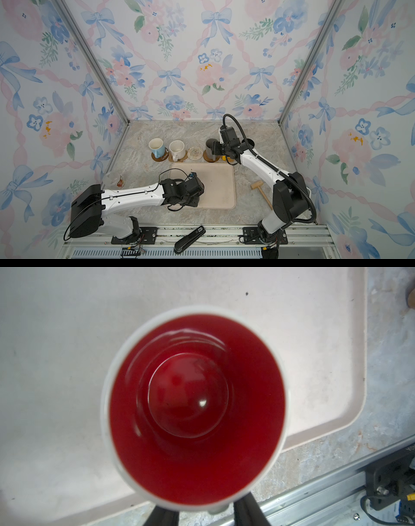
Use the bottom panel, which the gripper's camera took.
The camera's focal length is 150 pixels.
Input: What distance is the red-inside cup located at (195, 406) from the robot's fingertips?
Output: 62 millimeters.
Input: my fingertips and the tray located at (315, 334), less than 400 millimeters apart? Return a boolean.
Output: True
